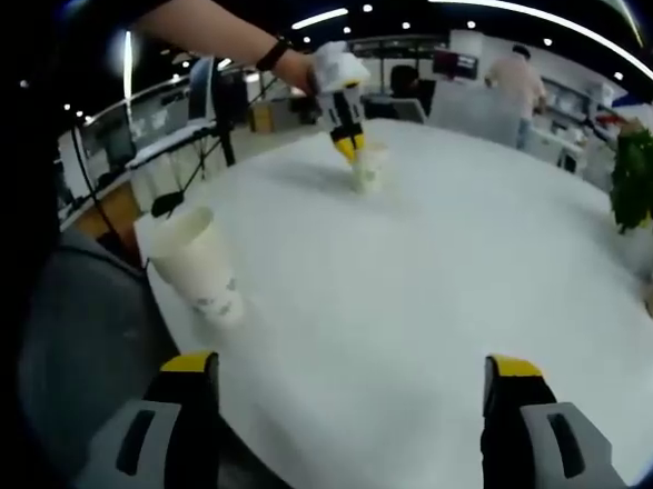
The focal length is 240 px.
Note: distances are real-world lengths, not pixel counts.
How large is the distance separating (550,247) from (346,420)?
38.5cm

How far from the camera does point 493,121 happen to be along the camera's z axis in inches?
30.01

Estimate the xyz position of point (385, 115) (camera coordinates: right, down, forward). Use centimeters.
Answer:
(102.2, -238.8, 376.0)

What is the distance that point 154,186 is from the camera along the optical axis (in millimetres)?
1612

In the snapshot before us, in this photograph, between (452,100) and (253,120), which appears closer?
(452,100)

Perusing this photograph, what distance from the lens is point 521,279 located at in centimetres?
21.7

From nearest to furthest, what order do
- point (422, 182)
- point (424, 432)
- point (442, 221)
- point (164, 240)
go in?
point (424, 432)
point (164, 240)
point (442, 221)
point (422, 182)

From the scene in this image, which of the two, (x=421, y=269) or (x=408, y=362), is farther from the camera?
(x=421, y=269)

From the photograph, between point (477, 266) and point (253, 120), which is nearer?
point (477, 266)

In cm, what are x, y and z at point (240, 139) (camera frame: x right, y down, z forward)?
(-196.2, -235.8, 470.1)

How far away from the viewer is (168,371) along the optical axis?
0.076 m

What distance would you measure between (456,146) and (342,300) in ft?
2.425

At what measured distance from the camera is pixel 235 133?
197.01 inches

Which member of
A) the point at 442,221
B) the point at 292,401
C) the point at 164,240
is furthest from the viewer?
the point at 442,221

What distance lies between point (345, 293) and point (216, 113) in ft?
2.575

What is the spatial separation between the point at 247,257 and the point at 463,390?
291 millimetres

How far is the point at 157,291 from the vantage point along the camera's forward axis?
0.268 meters

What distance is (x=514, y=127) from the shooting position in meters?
0.698

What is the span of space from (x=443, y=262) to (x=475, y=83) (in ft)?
10.350

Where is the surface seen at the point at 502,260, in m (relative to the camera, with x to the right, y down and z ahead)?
(0.229, 0.019, 0.247)

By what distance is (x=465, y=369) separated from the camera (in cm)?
15.5

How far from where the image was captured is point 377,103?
382.4 centimetres

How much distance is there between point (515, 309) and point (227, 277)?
0.298m
